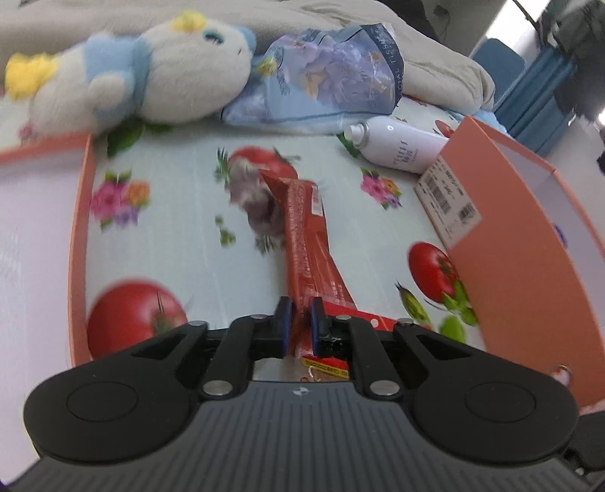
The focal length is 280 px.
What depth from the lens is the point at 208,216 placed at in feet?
0.677

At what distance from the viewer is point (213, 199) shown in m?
0.216

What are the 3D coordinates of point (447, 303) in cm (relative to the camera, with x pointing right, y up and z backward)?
(13.7, -6.2, -23.8)

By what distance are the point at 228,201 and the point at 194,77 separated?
111mm

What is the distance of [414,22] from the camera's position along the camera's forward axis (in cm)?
78.5

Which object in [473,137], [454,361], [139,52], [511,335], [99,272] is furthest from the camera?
[473,137]

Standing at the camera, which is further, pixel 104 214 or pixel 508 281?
pixel 508 281

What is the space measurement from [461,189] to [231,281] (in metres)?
0.236

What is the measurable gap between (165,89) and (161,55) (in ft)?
0.106

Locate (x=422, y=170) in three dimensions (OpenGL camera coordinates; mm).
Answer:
(146, 82, -316)

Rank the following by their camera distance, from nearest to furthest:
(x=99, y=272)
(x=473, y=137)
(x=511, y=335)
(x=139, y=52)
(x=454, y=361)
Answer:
(x=454, y=361) < (x=99, y=272) < (x=139, y=52) < (x=511, y=335) < (x=473, y=137)

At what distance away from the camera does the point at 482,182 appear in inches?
9.04

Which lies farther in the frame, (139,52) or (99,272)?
(139,52)

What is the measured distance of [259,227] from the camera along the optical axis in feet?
0.710

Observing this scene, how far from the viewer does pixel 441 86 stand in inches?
20.43

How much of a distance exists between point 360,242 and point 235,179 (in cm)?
12.0

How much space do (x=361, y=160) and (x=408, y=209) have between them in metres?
0.078

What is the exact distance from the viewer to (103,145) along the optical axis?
20.4 centimetres

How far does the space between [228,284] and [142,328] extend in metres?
0.064

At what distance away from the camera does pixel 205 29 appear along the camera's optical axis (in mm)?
194

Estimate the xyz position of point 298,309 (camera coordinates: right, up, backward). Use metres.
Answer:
(-0.002, -0.035, -0.138)

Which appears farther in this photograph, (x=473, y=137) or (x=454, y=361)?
(x=473, y=137)

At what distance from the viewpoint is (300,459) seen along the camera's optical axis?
41 mm
